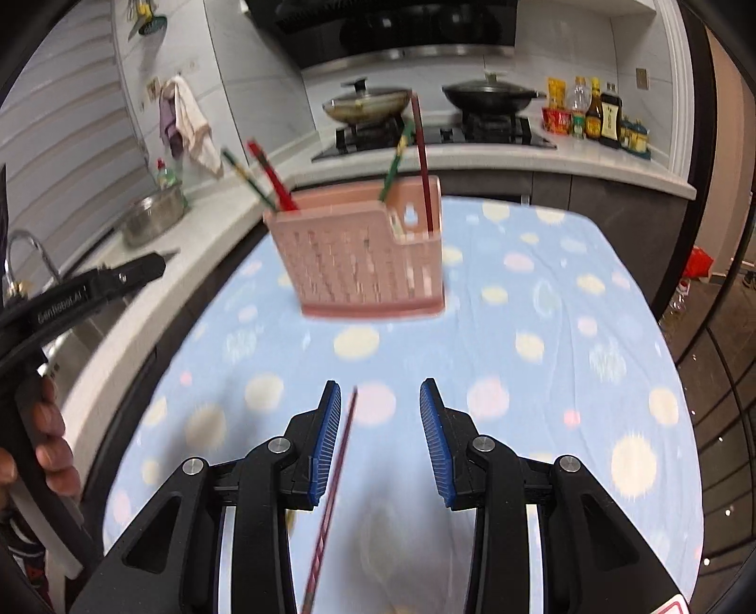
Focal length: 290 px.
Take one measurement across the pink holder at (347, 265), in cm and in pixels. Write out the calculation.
Actual span ≈ 15.9 cm
Opposite edges: (350, 183), (360, 317)
Apparent span = √((360 - 350)² + (317 - 183)²) = 134 px
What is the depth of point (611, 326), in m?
0.28
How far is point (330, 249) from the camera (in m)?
0.29
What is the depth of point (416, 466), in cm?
22.2
